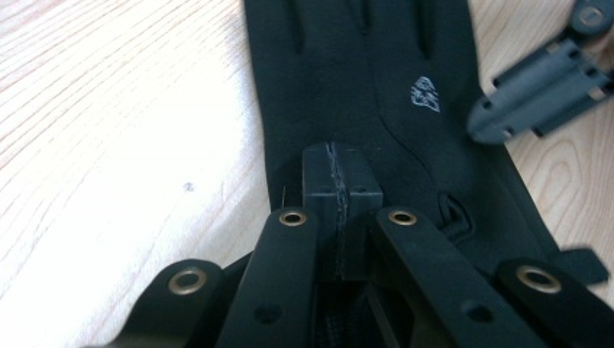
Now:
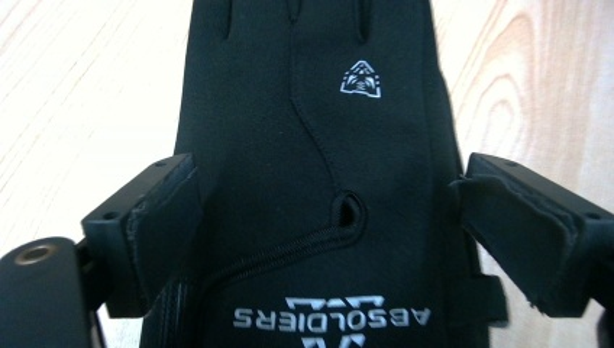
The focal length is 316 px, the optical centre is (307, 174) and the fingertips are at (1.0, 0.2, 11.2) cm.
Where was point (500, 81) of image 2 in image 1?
[563, 144]
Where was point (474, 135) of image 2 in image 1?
[535, 185]
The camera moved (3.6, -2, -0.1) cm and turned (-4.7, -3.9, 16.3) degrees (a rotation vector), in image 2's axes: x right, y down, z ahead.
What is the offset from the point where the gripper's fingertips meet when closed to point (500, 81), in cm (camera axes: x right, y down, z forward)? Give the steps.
In image 1: (563, 144)
Lens distortion: small
Without the rotation = (563, 144) rotated by (4.7, 3.9, -16.3) degrees = (582, 35)
Shift in x = 582 - 500 = 82 px
Pixels from centre = 582 - 307 = 275 px
Depth = (focal length * move right - pixels from centre * move ahead) / shift = (316 * 3.6 - 275 * (-0.1)) / 82 = (1137.6 - (-27.5)) / 82 = 1165.1 / 82 = 14.2 cm
Right of the camera = (x - centre x) * depth / focal length = (500 - 307) * 14.2 / 316 = 8.7 cm
Down from the camera = (y - centre y) * depth / focal length = (81 - 174) * 14.2 / 316 = -4.2 cm
From the fingertips = (right, down, depth) - fingertips = (8.7, -4.2, 14.2) - (1.0, 0.2, 11.2) = (7.7, -4.4, 3.0) cm
Between the fingers? no
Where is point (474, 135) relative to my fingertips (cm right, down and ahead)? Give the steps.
In image 1: (535, 185)
Lens distortion: small
Without the rotation = (535, 185) rotated by (4.7, 3.9, -16.3) degrees = (561, 88)
Shift in x = 561 - 474 = 87 px
Pixels from centre = 561 - 307 = 254 px
Depth = (focal length * move right - pixels from centre * move ahead) / shift = (316 * 3.6 - 254 * (-0.1)) / 87 = (1137.6 - (-25.4)) / 87 = 1163 / 87 = 13.4 cm
Right of the camera = (x - centre x) * depth / focal length = (474 - 307) * 13.4 / 316 = 7.1 cm
Down from the camera = (y - centre y) * depth / focal length = (135 - 174) * 13.4 / 316 = -1.7 cm
From the fingertips = (right, down, depth) - fingertips = (7.1, -1.7, 13.4) - (1.0, 0.2, 11.2) = (6.1, -1.9, 2.2) cm
Between the fingers? no
